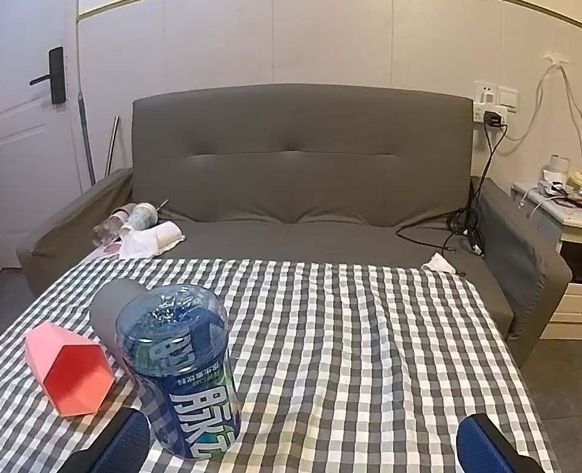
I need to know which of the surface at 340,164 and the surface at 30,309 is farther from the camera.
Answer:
surface at 340,164
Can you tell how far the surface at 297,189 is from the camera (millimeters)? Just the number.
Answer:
1199
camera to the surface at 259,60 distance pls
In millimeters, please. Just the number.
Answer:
1196
